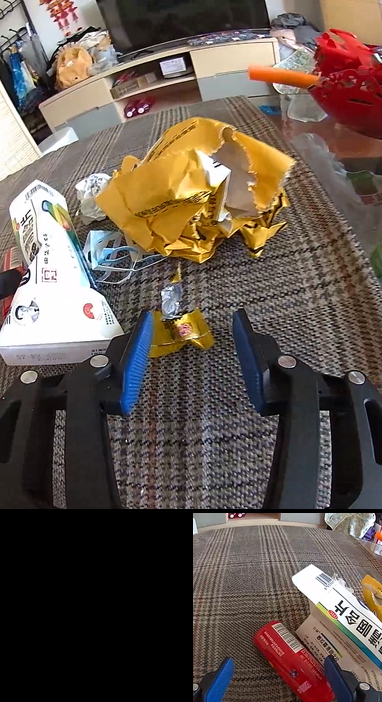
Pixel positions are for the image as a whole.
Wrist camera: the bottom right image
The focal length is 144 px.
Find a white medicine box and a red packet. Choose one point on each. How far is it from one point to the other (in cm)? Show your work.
White medicine box: at (351, 631), depth: about 10.6 cm
Red packet: at (293, 668), depth: about 11.5 cm
Offset across the image: about 5.7 cm
Depth offset = 11.5 - 10.6 = 0.9 cm
Distance = sqrt(offset across the image^2 + depth offset^2) = sqrt(5.7^2 + 0.9^2) = 5.8 cm
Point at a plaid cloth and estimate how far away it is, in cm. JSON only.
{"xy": [224, 591], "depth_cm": 18.4}
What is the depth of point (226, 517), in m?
1.002
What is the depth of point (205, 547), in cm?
24.9
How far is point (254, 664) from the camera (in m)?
0.138
